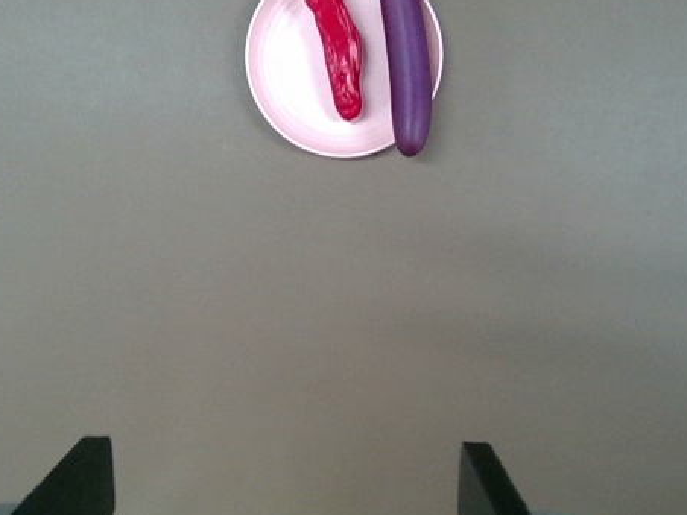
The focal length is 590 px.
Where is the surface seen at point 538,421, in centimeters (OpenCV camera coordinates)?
(23.0, 19.4, 70.2)

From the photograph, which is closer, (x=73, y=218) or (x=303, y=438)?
(x=73, y=218)

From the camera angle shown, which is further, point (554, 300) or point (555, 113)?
point (554, 300)

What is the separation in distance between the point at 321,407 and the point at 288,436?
0.054 meters

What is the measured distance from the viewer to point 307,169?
25.00 inches

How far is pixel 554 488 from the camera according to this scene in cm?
72.0

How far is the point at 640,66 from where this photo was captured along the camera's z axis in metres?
0.624

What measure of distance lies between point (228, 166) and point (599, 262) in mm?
424

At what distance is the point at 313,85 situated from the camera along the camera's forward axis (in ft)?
2.005

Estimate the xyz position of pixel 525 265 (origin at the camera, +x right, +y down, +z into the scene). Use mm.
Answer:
(202, 8, 664)

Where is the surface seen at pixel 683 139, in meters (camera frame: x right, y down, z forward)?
(0.365, -0.128, 0.641)

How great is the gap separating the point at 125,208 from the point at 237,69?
0.195m

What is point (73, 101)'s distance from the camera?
2.010 ft

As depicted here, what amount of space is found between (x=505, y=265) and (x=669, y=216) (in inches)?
7.36

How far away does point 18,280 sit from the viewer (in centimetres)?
64.9

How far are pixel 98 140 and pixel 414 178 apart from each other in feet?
1.125

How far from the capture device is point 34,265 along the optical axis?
647 mm

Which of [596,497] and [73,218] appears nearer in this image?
[73,218]

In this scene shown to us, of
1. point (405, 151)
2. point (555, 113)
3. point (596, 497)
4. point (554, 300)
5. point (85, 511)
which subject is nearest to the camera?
point (85, 511)

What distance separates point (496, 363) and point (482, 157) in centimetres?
23.7

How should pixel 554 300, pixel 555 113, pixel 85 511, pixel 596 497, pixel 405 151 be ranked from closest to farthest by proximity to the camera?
pixel 85 511 → pixel 405 151 → pixel 555 113 → pixel 554 300 → pixel 596 497

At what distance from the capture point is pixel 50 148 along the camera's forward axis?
2.040 feet

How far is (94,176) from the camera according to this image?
2.065ft
